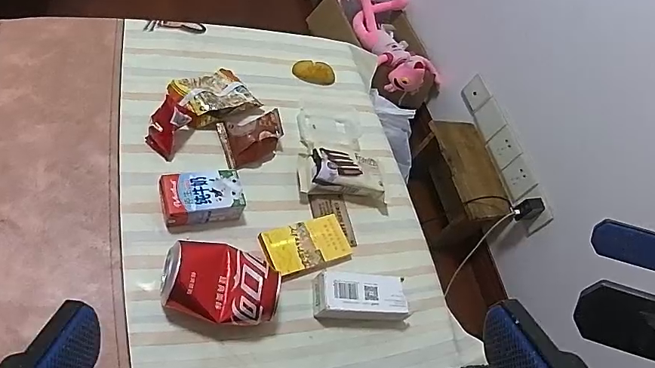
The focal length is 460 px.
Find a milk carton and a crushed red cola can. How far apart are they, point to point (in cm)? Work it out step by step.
Milk carton: at (201, 196), depth ~ 49.0 cm
Crushed red cola can: at (222, 282), depth ~ 43.3 cm
Gap across the image ~ 8.5 cm
Depth gap = 49.0 - 43.3 = 5.7 cm
Total distance = sqrt(gap across the image**2 + depth gap**2) = sqrt(8.5**2 + 5.7**2) = 10.2 cm
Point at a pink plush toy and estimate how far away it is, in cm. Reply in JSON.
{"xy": [389, 32], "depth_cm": 132.1}
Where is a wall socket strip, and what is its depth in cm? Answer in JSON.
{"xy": [502, 139], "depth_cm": 108.8}
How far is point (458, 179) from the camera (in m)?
1.033
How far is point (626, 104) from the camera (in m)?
0.782
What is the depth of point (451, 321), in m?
0.557
